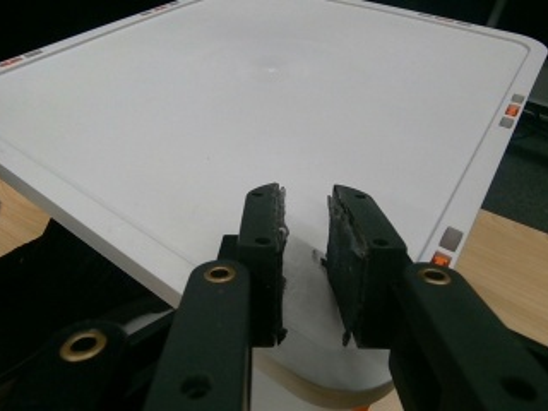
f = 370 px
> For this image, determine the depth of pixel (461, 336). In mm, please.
55mm
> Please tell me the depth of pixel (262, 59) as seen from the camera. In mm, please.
223mm
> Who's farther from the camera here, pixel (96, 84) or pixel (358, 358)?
Pixel (96, 84)
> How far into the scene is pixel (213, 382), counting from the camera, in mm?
48mm
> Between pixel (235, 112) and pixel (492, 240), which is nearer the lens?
Pixel (235, 112)
